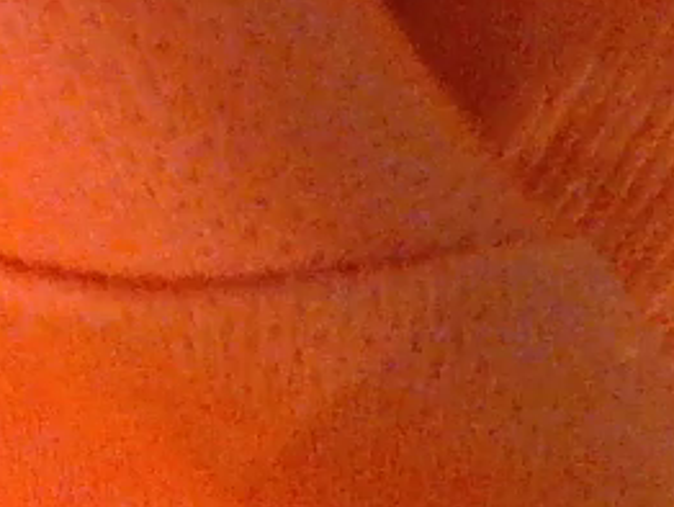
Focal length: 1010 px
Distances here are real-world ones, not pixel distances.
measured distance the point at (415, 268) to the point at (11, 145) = 3 cm
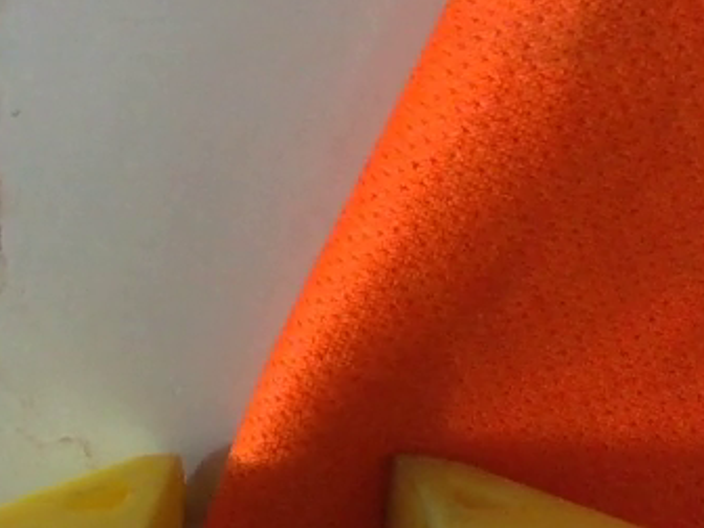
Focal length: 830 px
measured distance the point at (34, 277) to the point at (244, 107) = 3 cm
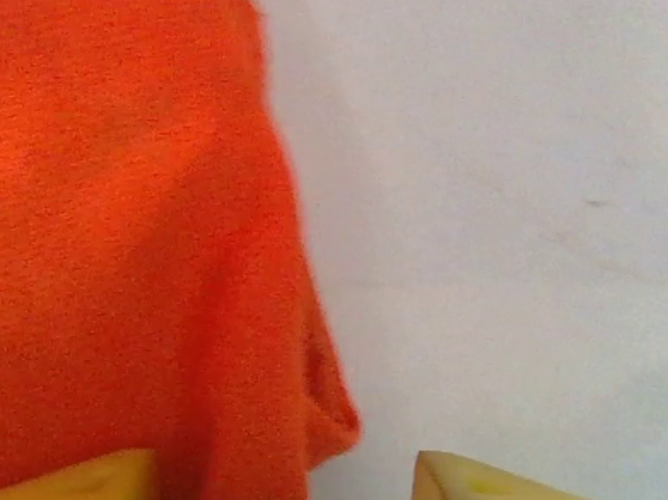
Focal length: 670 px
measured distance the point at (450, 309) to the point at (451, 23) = 6 cm
